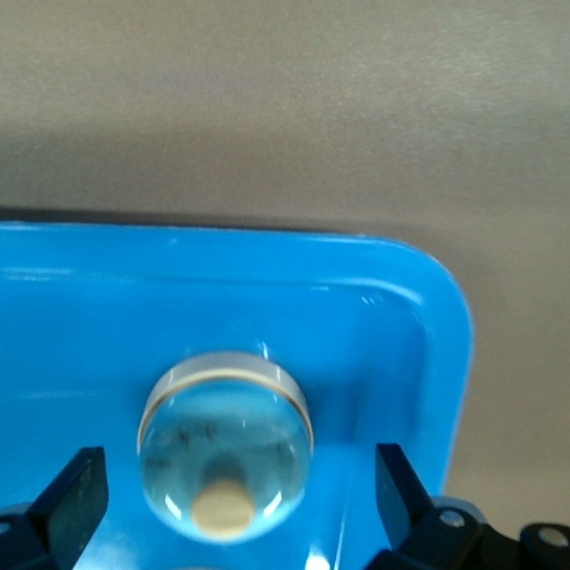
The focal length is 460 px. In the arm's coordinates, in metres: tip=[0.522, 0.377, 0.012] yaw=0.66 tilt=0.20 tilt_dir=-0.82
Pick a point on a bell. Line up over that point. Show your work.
Bell: at (227, 445)
Where the gripper would land: (240, 454)
Offset right in the picture ≈ -0.003 m
Offset up in the picture ≈ 0.017 m
Picture right, in the arm's axes = (cos(yaw), sin(yaw)) = (cos(0.66), sin(0.66)) = (0.790, 0.613)
Picture up, in the arm's axes = (-sin(yaw), cos(yaw)) = (-0.613, 0.790)
Move = offset right * picture right + offset up * picture up = -0.003 * (0.790, 0.613) + 0.017 * (-0.613, 0.790) = (-0.013, 0.012) m
New position = tip + move = (0.522, 0.377) + (-0.013, 0.012) = (0.509, 0.389) m
Length of the move = sqrt((-0.013)^2 + 0.012^2) = 0.018 m
Lined up before moving (within 0.02 m)? 0.018 < 0.02, so yes
